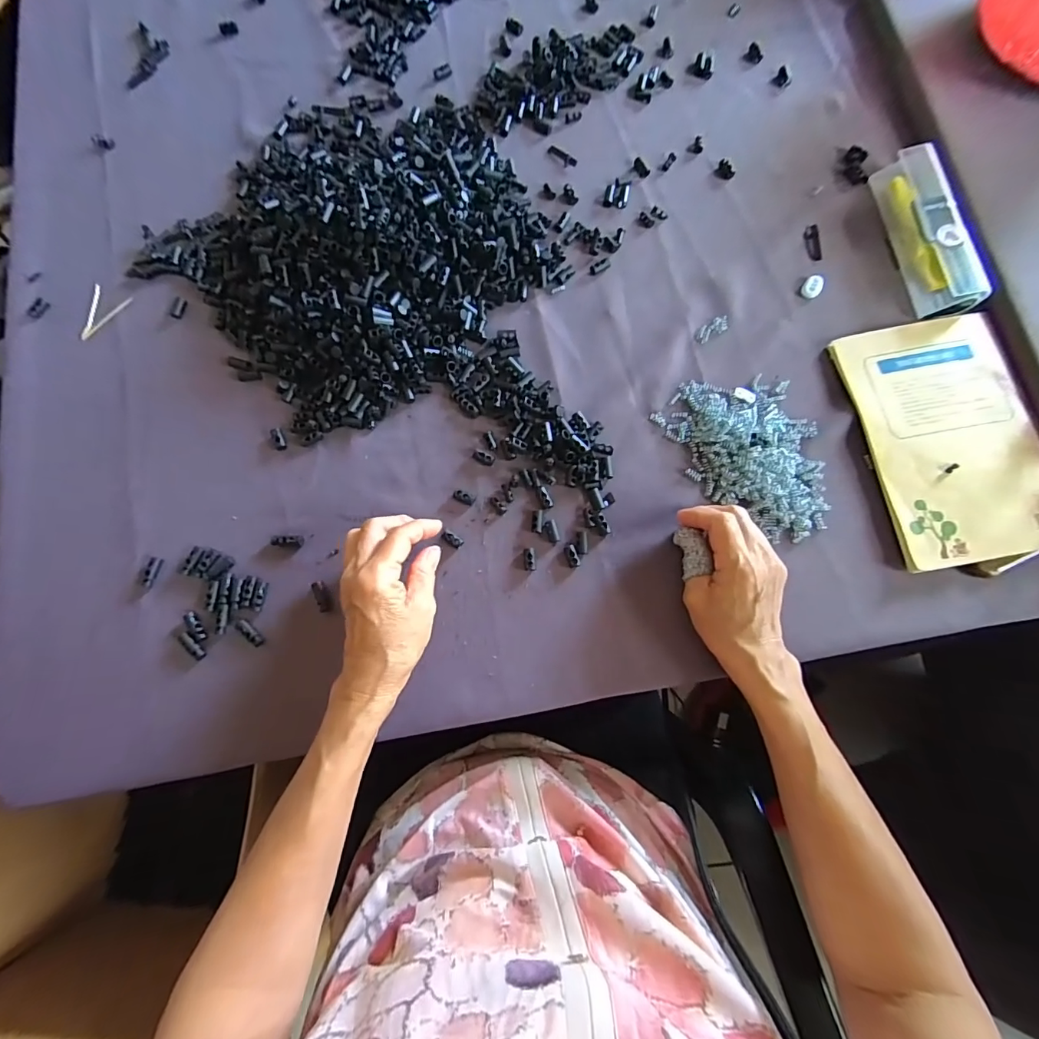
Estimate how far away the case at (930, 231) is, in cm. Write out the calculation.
Opposite edges: (902, 149), (961, 312)
True span: about 15.5 cm
Span in the image = sqrt((961 - 902)^2 + (312 - 149)^2) = 173 px
Focal length: about 460 px
Depth = focal length * true span / span in the image = 460 * 15.5 / 173 = 41.2 cm
